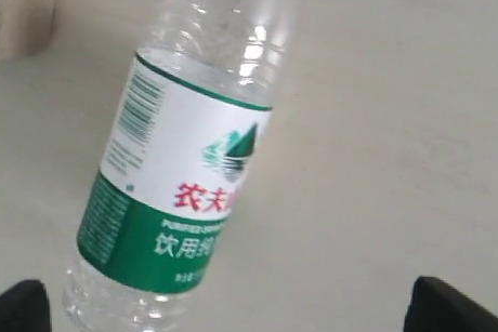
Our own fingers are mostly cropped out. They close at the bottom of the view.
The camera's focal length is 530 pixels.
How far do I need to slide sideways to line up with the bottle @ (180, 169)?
Left: 1.8 cm.
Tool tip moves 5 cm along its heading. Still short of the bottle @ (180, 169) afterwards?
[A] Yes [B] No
[A] Yes
